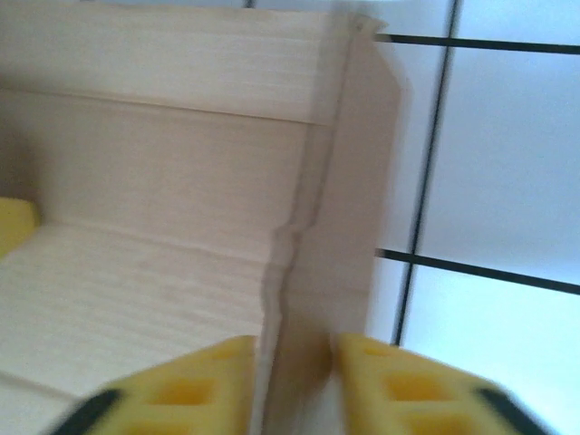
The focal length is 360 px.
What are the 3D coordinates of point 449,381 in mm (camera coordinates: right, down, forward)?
(29, 29, 65)

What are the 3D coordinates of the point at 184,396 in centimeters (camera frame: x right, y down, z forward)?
(-2.1, 3.6, 7.2)

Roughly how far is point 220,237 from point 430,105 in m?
0.12

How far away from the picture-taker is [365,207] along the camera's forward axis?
0.16 meters

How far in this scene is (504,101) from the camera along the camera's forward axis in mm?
155

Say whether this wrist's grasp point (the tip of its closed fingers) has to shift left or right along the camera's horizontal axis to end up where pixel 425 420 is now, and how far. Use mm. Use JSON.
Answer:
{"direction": "right", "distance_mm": 20}

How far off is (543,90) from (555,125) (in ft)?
0.05

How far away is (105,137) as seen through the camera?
0.20 m

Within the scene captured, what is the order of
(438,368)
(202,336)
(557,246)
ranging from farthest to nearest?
(202,336) → (557,246) → (438,368)

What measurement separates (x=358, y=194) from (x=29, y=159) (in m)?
0.19

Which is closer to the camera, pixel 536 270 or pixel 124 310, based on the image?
pixel 536 270

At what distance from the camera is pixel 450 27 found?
0.16 metres

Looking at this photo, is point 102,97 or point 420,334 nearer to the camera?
point 420,334

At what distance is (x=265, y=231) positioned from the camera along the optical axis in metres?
0.17

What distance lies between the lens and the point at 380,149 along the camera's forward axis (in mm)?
161

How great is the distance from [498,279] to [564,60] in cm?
9.7

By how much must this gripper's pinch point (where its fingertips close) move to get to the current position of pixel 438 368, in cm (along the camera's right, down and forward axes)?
(2.7, -0.5, -2.3)

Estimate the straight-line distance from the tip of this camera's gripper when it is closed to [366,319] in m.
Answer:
0.07

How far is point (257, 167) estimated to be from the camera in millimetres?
176

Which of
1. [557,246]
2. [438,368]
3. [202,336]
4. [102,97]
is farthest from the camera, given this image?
[102,97]

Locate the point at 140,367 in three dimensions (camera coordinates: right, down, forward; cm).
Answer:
(-7.6, 7.5, 18.2)

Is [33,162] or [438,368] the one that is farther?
[33,162]

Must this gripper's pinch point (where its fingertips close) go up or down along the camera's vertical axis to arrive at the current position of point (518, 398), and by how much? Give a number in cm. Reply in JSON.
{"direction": "down", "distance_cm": 3.9}

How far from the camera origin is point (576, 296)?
14.4cm

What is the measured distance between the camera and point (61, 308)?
7.65 inches

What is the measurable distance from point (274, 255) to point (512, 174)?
0.11 meters

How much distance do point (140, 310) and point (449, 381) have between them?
0.16 meters
